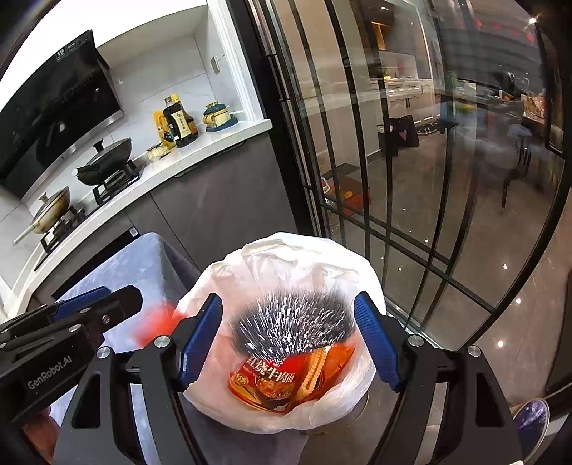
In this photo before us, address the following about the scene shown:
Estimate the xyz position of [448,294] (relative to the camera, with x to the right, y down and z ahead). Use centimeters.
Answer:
(48.1, 15.8, 52.1)

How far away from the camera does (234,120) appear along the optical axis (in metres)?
0.923

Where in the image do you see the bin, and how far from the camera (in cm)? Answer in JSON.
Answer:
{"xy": [296, 250], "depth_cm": 29.9}

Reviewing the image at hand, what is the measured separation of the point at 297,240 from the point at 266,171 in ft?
2.170

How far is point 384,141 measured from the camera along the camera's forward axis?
464mm

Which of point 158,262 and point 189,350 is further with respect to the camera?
point 158,262

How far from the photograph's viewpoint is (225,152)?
75.4cm

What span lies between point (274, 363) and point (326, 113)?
64.1 centimetres

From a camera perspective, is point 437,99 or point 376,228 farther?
point 376,228

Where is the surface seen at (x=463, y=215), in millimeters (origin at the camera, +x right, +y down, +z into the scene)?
(397, -58, 381)

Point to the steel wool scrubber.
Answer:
[291, 322]

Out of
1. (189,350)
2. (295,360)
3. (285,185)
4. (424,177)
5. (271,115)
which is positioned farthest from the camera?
(285,185)

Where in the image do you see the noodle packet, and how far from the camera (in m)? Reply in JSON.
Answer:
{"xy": [266, 384], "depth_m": 0.225}

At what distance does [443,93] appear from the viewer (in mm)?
263

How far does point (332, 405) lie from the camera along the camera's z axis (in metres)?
0.148

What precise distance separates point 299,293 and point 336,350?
0.101 m

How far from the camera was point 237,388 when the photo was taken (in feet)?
0.745

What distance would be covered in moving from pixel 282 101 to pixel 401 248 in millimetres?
701

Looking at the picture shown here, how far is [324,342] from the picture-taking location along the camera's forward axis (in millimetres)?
274

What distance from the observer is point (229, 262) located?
314 mm
